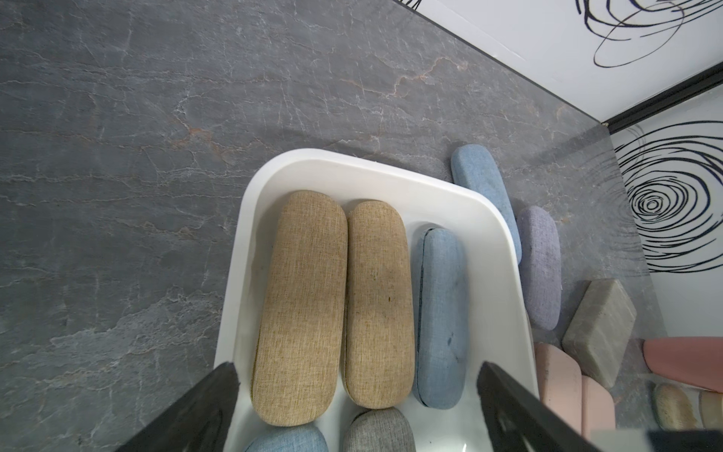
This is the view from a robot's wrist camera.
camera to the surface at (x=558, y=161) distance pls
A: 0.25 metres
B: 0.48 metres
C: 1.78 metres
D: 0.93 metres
B
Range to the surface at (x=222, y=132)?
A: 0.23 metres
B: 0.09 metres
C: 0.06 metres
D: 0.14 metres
A
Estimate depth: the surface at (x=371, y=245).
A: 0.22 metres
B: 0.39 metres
A
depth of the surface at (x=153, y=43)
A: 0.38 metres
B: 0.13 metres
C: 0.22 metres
C
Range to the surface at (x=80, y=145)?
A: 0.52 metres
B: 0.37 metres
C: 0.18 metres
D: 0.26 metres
C
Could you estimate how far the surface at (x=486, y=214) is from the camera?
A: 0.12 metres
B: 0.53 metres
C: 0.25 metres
C
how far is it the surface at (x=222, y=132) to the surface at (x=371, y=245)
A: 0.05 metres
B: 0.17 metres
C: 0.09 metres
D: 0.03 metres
B
